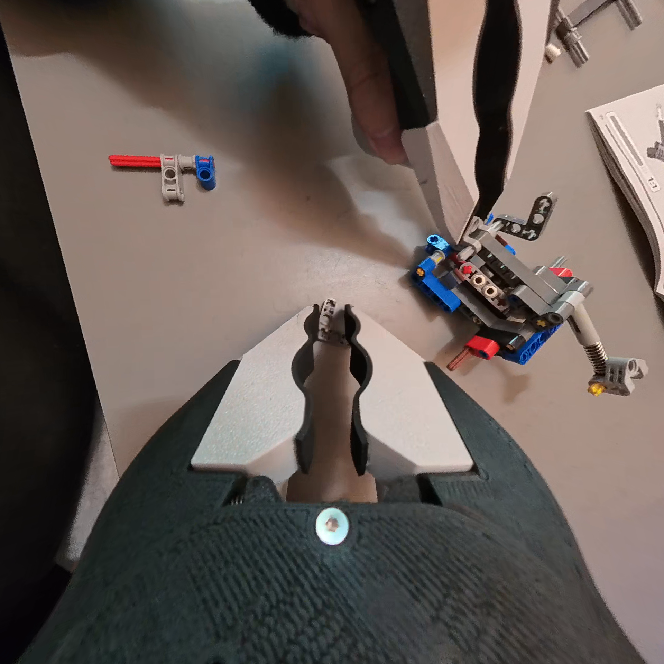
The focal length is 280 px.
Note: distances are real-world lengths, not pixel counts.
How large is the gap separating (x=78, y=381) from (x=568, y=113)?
33.9cm

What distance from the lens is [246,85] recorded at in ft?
0.502

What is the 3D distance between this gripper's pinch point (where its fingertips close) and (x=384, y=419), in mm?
88

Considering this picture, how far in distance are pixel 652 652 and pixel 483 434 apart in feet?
0.936

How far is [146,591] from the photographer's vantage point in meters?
0.042

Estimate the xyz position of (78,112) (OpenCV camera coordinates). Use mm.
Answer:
(-125, -109, 138)

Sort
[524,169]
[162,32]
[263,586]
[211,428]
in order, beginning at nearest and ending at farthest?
[263,586]
[211,428]
[162,32]
[524,169]

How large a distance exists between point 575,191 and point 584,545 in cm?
23.5

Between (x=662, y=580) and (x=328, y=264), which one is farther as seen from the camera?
(x=662, y=580)

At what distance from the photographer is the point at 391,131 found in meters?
0.109

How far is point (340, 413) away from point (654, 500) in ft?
0.761

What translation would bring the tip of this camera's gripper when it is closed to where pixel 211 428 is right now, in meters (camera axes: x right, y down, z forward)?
(-0.031, 0.039, -0.082)

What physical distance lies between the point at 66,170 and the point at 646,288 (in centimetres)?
36.1

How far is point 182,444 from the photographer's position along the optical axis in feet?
0.220

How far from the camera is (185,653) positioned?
37 millimetres

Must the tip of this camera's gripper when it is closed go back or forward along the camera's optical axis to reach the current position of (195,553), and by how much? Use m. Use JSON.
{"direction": "back", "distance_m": 0.107}

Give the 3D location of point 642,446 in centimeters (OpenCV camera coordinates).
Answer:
(21.4, 7.9, 19.2)

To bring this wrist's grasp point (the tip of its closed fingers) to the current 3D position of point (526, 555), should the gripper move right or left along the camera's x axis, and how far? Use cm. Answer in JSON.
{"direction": "right", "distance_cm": 3.4}

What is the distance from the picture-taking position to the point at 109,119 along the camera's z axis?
0.461ft

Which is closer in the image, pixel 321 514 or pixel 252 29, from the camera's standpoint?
pixel 321 514

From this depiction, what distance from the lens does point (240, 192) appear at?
0.151 metres

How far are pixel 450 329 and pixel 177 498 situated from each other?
0.518 feet

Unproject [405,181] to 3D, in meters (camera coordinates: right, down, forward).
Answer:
(0.044, -0.091, 0.168)

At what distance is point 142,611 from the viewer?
0.040 metres

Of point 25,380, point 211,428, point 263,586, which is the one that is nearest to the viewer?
point 263,586

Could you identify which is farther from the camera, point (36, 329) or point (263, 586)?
point (36, 329)

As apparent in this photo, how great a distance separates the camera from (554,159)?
0.614 ft
